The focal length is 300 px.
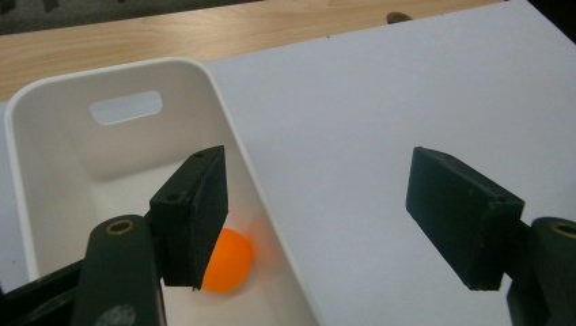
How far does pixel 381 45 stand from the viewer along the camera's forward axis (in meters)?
0.37

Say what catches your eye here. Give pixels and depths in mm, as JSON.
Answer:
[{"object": "white bin", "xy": [239, 163], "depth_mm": 159}]

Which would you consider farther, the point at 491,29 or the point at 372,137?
the point at 491,29

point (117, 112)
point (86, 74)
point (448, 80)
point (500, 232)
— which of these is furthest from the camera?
point (448, 80)

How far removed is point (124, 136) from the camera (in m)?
0.20

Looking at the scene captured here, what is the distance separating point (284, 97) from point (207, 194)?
0.773 ft

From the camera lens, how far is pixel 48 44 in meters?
0.30

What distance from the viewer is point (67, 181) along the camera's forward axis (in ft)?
0.59

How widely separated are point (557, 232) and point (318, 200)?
0.650 feet

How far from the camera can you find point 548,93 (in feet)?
1.26

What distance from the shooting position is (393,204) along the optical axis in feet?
0.89

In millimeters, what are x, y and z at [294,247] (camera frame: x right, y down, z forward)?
(5, 68, 237)

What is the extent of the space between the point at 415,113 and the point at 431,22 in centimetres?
17.5

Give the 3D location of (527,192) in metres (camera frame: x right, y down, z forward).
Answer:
(0.250, 0.030, 0.306)

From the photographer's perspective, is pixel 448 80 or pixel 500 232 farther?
pixel 448 80

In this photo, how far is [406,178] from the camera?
28.6 cm

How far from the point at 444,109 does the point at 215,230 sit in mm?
332

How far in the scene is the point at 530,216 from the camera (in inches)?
11.50
